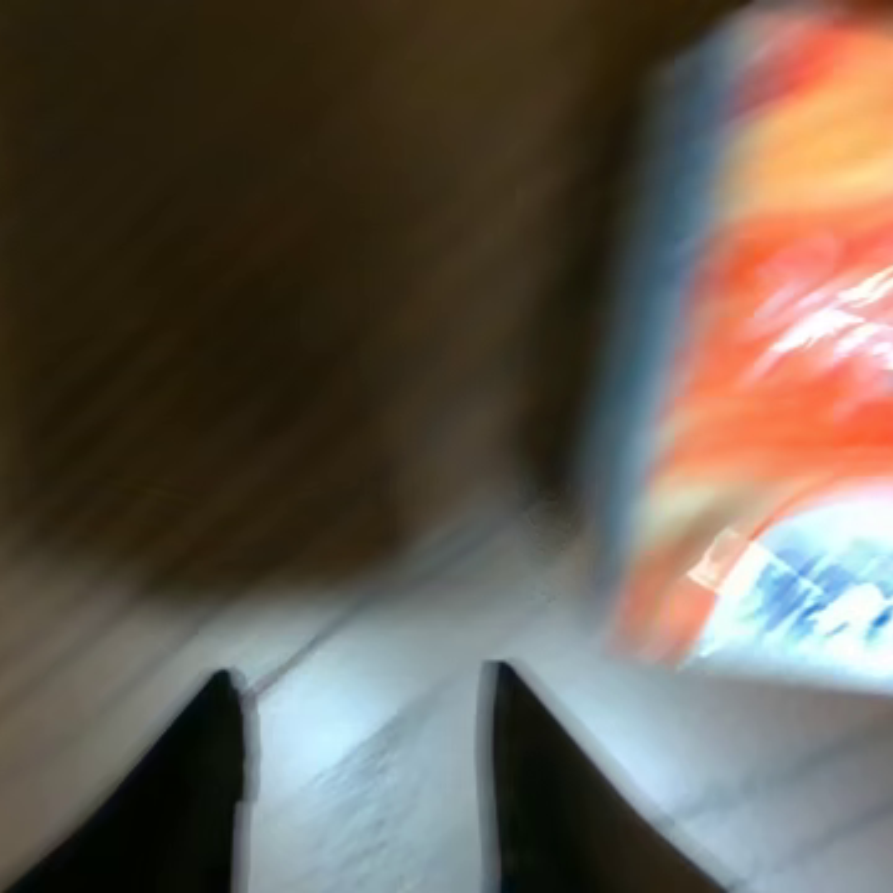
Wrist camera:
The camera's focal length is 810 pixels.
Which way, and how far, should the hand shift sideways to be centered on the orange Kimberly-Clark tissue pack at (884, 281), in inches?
Right by 2.3 inches.
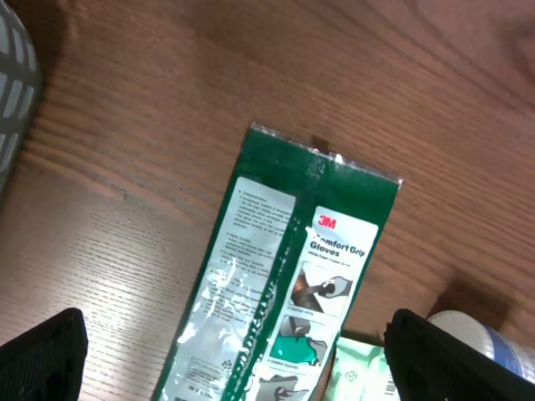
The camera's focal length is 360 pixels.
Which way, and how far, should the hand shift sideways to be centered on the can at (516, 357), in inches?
Right by 8.8 inches.
